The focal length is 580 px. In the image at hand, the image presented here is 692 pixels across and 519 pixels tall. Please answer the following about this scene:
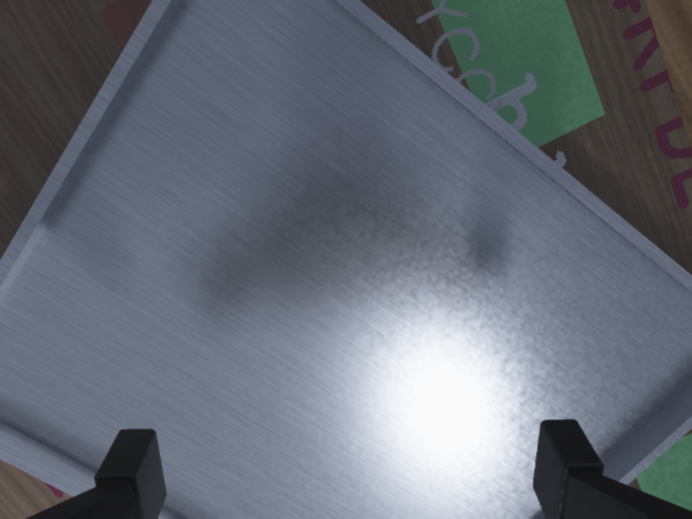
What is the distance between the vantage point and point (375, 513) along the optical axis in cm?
22.9

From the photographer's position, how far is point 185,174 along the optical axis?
18.1 cm

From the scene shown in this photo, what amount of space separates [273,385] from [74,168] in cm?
9.7

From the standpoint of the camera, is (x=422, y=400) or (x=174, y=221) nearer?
(x=174, y=221)

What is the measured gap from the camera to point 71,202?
184 millimetres

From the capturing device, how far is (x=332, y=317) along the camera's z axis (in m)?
0.199

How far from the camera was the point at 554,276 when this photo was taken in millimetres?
195

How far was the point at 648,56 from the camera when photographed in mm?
173

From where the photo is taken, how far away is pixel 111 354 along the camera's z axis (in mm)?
203

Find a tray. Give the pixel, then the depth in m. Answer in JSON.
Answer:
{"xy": [325, 283], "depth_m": 0.194}

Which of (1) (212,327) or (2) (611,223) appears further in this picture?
(1) (212,327)

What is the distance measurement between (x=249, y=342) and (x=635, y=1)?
16.0 cm

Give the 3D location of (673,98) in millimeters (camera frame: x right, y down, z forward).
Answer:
(100, -49, 178)

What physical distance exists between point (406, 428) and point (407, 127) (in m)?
0.110

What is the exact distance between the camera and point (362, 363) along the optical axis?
20.5 centimetres

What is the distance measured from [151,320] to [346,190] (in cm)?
8.0

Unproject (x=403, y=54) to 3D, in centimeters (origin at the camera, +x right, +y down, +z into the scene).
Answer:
(1.6, -5.6, 15.9)
